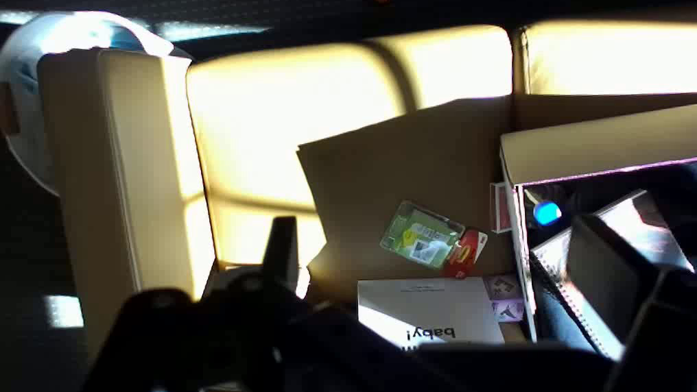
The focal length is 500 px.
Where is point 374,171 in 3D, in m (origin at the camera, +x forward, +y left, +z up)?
(0.889, -0.047, 0.043)

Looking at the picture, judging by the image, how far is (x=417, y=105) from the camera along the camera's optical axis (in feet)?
2.829

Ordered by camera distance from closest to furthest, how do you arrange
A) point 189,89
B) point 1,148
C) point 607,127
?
point 607,127 < point 189,89 < point 1,148

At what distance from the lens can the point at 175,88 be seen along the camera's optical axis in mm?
900

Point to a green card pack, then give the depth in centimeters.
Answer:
[422,236], 90.2 centimeters

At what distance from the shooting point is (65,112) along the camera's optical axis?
0.708 meters

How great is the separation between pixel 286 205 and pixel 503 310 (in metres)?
0.426

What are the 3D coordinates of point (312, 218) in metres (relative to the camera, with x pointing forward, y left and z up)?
(0.927, 0.066, -0.042)

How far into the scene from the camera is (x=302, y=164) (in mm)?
903

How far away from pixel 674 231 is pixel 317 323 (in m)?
0.673

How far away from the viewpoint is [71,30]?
42.61 inches

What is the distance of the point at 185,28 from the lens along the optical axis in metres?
1.302

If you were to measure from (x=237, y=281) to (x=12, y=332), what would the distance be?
1.834m

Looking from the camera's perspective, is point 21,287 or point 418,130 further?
point 21,287

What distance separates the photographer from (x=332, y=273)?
3.105 ft

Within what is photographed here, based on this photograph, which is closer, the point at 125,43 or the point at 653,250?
the point at 653,250

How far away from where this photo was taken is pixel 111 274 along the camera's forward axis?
2.418ft

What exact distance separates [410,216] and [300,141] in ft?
0.781
